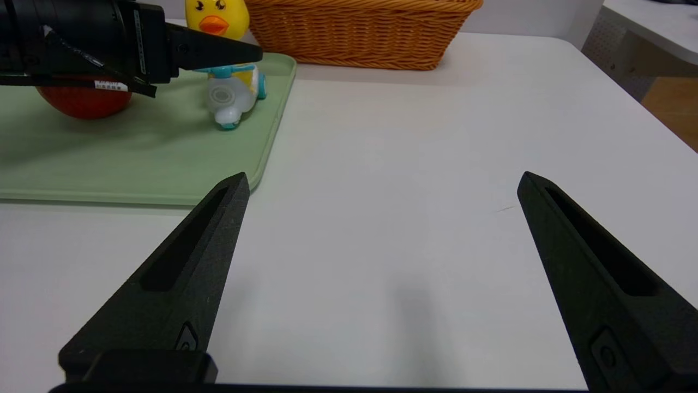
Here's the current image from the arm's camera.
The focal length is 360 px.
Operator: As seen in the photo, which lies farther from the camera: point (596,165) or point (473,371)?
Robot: point (596,165)
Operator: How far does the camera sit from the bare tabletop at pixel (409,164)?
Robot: 30.6 cm
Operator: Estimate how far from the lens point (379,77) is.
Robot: 43.1 cm
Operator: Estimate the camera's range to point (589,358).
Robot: 8.0 cm
